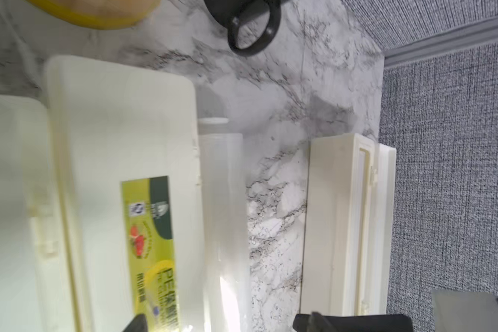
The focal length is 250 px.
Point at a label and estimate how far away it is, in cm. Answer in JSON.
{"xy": [146, 195], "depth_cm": 14.8}
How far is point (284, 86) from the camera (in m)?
0.374
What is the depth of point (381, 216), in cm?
45.6
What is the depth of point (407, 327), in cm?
16.7
